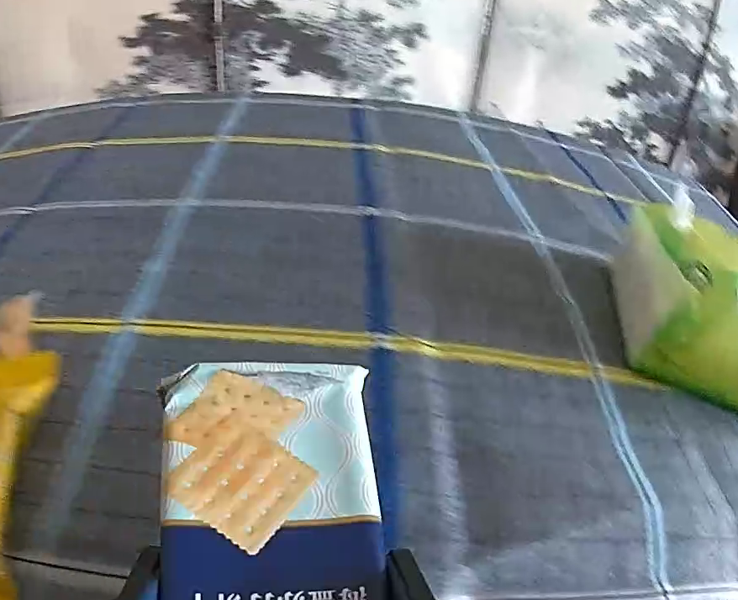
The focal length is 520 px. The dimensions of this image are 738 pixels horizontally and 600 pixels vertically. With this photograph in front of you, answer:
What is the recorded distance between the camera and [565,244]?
31.1 cm

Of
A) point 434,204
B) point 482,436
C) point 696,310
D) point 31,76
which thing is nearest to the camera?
point 482,436

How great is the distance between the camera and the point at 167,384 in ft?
0.42

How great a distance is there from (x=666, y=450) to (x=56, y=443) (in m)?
0.24

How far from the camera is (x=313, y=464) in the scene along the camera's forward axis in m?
0.12

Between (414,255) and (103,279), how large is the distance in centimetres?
15.4

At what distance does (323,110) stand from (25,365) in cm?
36.1

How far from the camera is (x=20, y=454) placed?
142 mm

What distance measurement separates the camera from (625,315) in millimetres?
248

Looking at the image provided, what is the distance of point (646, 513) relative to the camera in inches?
6.40

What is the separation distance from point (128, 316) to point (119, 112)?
31.4cm

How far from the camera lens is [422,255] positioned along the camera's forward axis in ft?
0.88

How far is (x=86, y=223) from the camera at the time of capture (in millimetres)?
262

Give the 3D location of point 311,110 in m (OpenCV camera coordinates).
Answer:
(-0.044, -0.172, 0.442)

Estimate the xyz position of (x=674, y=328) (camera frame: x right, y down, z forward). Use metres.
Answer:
(0.139, 0.004, 0.205)

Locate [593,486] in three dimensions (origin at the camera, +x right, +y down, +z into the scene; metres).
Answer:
(0.085, 0.063, 0.169)

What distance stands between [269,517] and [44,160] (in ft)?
1.18

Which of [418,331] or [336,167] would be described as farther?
[336,167]

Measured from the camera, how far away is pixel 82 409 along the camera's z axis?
6.37 inches

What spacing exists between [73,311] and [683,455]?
0.28 meters

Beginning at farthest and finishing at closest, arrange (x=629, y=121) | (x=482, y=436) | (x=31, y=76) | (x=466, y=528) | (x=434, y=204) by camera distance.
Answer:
(x=629, y=121), (x=31, y=76), (x=434, y=204), (x=482, y=436), (x=466, y=528)

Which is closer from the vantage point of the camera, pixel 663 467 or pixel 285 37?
pixel 663 467

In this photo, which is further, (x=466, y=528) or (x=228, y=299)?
(x=228, y=299)
